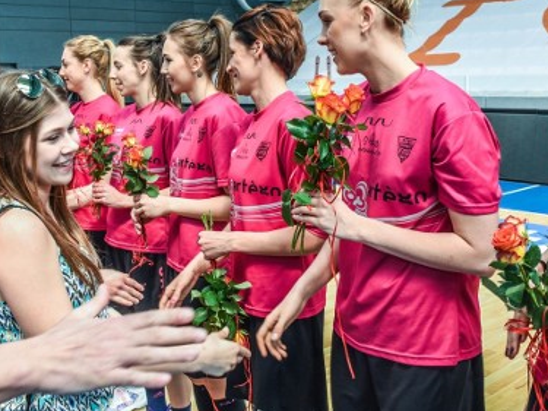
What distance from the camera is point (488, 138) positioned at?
1505 mm

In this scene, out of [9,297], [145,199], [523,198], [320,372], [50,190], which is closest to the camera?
[9,297]

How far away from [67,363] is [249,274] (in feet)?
4.48

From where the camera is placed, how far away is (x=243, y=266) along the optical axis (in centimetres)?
215

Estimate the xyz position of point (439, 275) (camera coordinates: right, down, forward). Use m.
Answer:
(0.42, 0.18, 1.57)

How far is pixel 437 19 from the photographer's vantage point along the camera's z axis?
13.2 m

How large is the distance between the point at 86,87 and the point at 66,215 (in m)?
2.28

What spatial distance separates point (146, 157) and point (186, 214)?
1.06 feet

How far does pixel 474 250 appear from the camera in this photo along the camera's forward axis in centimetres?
149

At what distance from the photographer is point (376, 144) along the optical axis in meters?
1.62

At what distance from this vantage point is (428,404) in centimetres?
156

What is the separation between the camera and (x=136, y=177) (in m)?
2.61

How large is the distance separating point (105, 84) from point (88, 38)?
11.3 inches

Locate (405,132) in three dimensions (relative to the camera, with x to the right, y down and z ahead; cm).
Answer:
(33, -18, 155)

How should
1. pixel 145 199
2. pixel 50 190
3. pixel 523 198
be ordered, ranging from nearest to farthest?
pixel 50 190 < pixel 145 199 < pixel 523 198

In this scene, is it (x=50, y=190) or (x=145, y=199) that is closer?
(x=50, y=190)

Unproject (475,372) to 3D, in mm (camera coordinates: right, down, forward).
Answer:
(536, 441, 1662)

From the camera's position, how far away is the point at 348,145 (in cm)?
153

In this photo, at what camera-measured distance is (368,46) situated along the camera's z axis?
63.7 inches

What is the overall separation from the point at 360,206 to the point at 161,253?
146cm

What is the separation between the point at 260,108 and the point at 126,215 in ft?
3.97

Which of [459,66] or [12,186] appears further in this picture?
[459,66]

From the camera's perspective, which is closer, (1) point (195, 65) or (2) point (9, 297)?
(2) point (9, 297)
